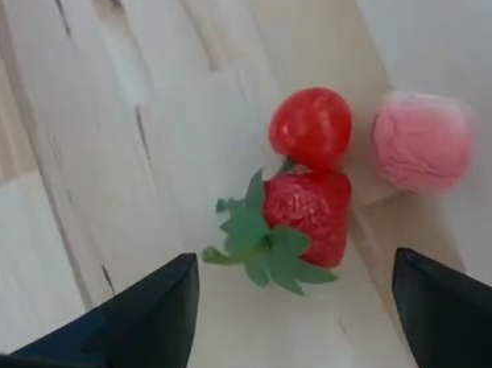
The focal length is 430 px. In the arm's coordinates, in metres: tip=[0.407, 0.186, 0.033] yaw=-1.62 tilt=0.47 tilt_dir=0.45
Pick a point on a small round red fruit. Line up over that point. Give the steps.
Small round red fruit: at (309, 125)
Spot straight below the gripper: (298, 266)
Offset right in the picture ≈ 0.003 m
Offset up in the picture ≈ 0.039 m
Picture right, in the arm's axes = (cos(yaw), sin(yaw)) = (cos(-1.62), sin(-1.62)) = (-0.049, -0.999)
Picture up, in the arm's axes = (-sin(yaw), cos(yaw)) = (0.999, -0.049)
Move = offset right × picture right + offset up × picture up = 0.003 × (-0.049, -0.999) + 0.039 × (0.999, -0.049) = (0.039, -0.005) m
New position = tip + move = (0.407, 0.186) + (0.039, -0.005) = (0.446, 0.181) m
Distance to move = √(0.039² + (-0.005)²) = 0.039 m
Already lined up (within 0.02 m)? 0.039 ≥ 0.02, so no
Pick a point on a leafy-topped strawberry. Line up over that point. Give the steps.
Leafy-topped strawberry: at (305, 218)
Spot straight below the gripper: (298, 266)
Offset right in the picture ≈ 0.002 m
Offset up in the picture ≈ 0.013 m
Picture right, in the arm's axes = (cos(yaw), sin(yaw)) = (cos(-1.62), sin(-1.62)) = (-0.049, -0.999)
Picture up, in the arm's axes = (-sin(yaw), cos(yaw)) = (0.999, -0.049)
Move = offset right × picture right + offset up × picture up = 0.002 × (-0.049, -0.999) + 0.013 × (0.999, -0.049) = (0.013, -0.003) m
New position = tip + move = (0.407, 0.186) + (0.013, -0.003) = (0.420, 0.183) m
Distance to move = √(0.013² + (-0.003)²) = 0.013 m
Already lined up (within 0.02 m)? 0.013 < 0.02, so yes
